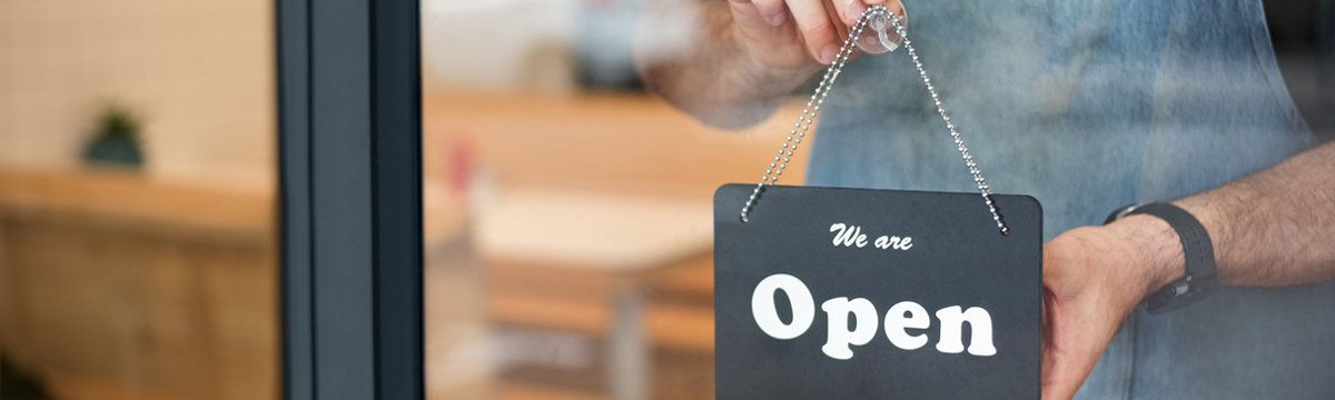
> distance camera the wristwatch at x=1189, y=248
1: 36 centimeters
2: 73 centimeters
2
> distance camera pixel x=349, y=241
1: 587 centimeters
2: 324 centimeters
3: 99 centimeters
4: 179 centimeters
3
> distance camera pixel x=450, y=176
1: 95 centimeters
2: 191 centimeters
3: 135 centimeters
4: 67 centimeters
1
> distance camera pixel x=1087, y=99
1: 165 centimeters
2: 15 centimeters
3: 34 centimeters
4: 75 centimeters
4
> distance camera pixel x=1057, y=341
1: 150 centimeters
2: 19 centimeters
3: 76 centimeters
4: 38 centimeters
3
